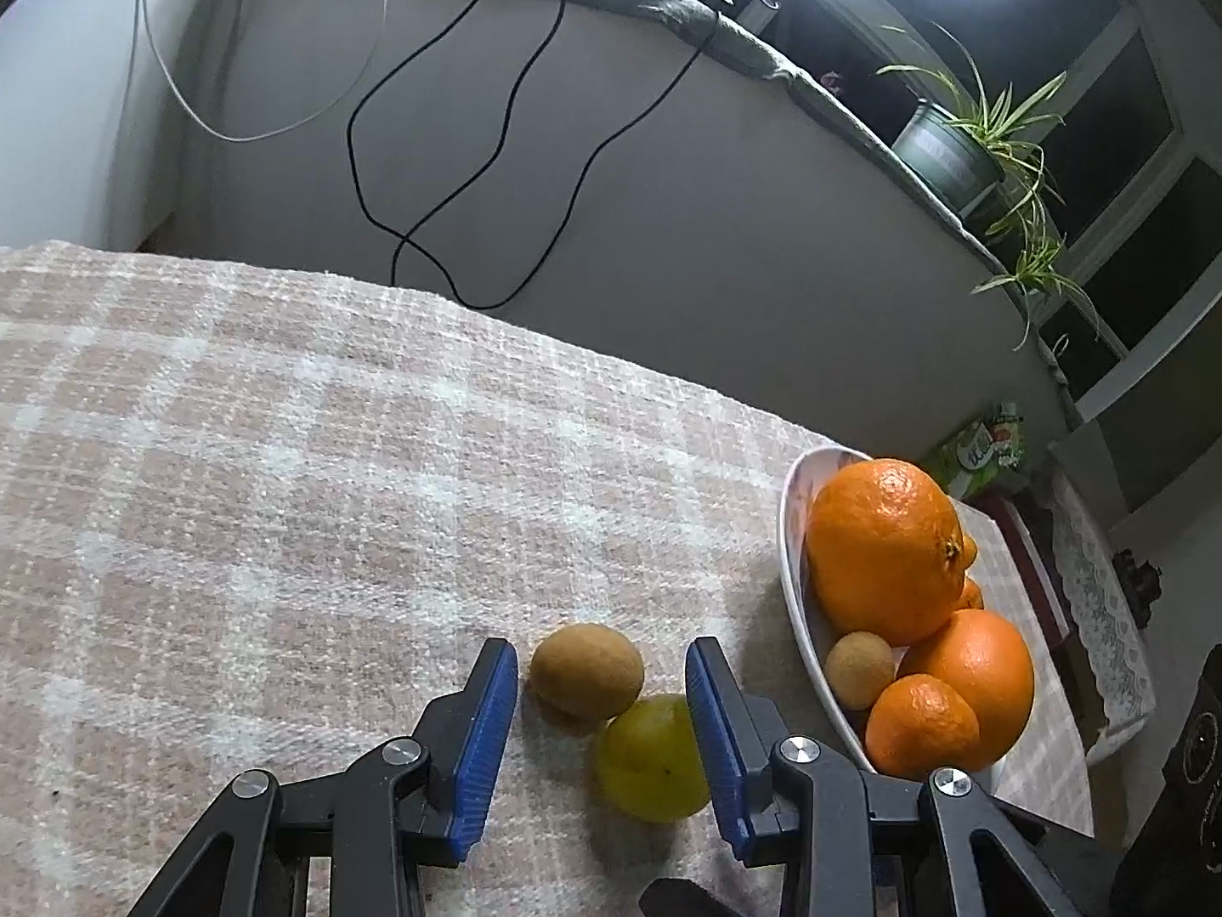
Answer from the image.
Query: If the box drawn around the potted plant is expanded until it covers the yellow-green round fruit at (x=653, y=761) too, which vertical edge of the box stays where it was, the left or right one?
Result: right
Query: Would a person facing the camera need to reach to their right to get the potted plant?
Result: no
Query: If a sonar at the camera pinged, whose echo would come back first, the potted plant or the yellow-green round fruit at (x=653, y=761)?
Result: the yellow-green round fruit
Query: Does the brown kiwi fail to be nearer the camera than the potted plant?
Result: no
